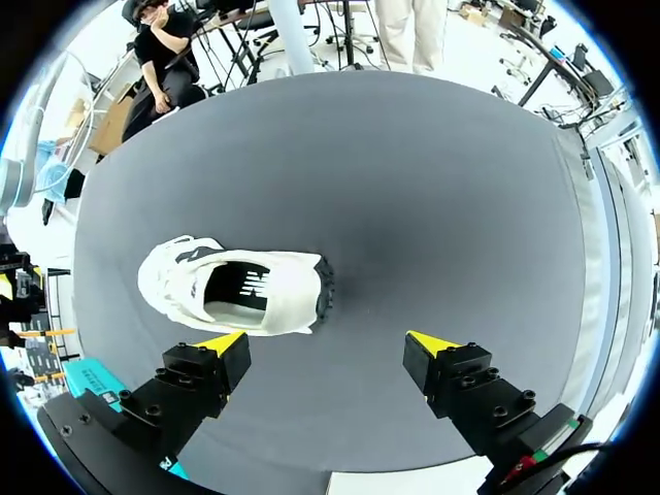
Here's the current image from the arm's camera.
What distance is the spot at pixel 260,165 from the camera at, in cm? Around 27.9 cm.
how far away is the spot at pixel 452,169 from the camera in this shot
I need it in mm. Around 246 mm.
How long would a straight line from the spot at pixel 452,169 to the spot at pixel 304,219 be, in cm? Around 21.0 cm.
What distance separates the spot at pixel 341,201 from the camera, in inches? Around 10.2 in.
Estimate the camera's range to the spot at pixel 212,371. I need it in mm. Around 64 mm.
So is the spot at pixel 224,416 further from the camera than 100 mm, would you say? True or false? True.
